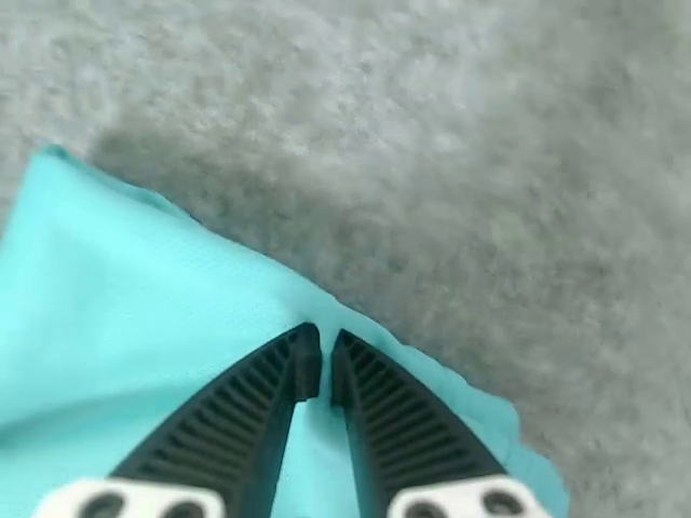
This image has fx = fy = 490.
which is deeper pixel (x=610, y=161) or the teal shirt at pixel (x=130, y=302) Pixel (x=610, y=161)
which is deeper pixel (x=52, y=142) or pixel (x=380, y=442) Pixel (x=52, y=142)
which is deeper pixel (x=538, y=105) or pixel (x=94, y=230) Pixel (x=538, y=105)
